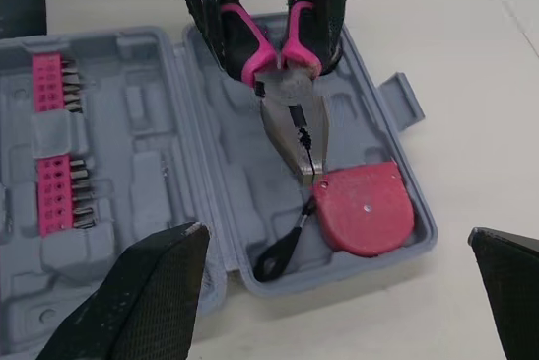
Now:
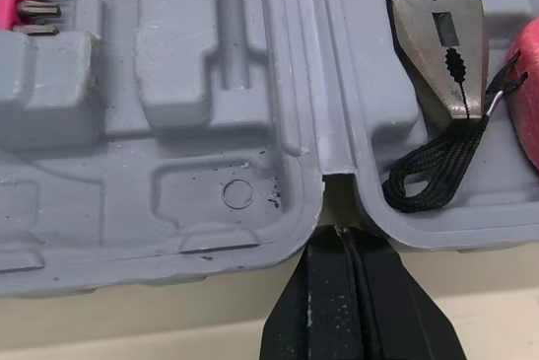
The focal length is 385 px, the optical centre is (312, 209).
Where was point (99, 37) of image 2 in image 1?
[113, 220]
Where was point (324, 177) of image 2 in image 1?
[226, 272]
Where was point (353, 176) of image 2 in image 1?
[239, 270]
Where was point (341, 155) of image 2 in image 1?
[232, 262]
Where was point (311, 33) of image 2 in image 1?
[214, 205]
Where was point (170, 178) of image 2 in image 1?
hidden
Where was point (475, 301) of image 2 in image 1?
[308, 313]
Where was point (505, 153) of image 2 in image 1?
[316, 240]
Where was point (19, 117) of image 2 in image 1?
[86, 267]
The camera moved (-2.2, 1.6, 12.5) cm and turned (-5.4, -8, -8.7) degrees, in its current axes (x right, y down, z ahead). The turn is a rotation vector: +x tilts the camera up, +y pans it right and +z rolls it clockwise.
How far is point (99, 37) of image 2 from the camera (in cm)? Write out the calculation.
In image 1: (113, 220)
Lens distortion: small
Without the rotation = (113, 220) rotated by (5.4, 8, 8.7) degrees = (179, 159)
Shift in y = 159 − 37 = 122 px
Pixels from centre = 159 − 209 = -50 px
Depth = (focal length × move down − pixels from centre × move ahead) ÷ shift = (385 × 1.6 − (-50) × 12.5) ÷ 122 = (616 − (-625)) ÷ 122 = 1241 ÷ 122 = 10.2 cm
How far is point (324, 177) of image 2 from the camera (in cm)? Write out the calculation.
In image 1: (226, 272)
Lens distortion: small
Without the rotation = (226, 272) rotated by (5.4, 8, 8.7) degrees = (276, 225)
Shift in x = 276 − 324 = -48 px
Pixels from centre = 276 − 312 = -36 px
Depth = (focal length × move right − pixels from centre × move ahead) ÷ shift = (385 × (-2.2) − (-36) × 12.5) ÷ (-48) = (-847 − (-450)) ÷ (-48) = -397 ÷ (-48) = 8.3 cm
